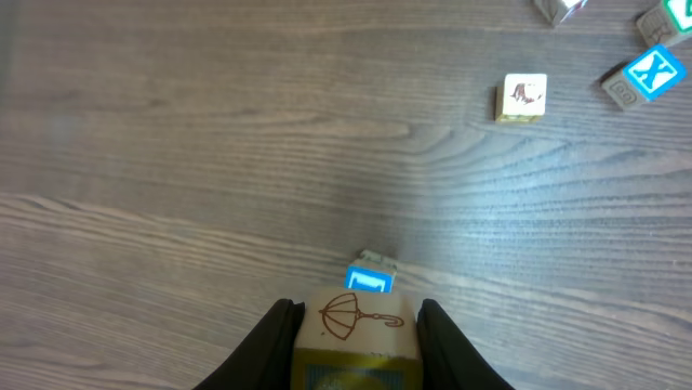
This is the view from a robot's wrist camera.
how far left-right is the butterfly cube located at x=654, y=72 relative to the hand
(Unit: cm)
The lateral offset of the butterfly cube located at x=654, y=72 from the gripper fingertips is 22.2 centimeters to the right.

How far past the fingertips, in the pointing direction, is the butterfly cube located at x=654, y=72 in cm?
In the gripper's forward direction, the gap from the tips to the butterfly cube located at x=654, y=72 measures 19.4 centimeters.

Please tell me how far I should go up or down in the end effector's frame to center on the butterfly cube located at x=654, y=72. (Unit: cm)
The vertical component of the butterfly cube located at x=654, y=72's offset from the gripper axis, in the wrist image, is 4.2 centimeters up.

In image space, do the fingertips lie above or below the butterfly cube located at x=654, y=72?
In the camera image, the fingertips are below the butterfly cube located at x=654, y=72.

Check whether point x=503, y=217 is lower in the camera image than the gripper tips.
No.

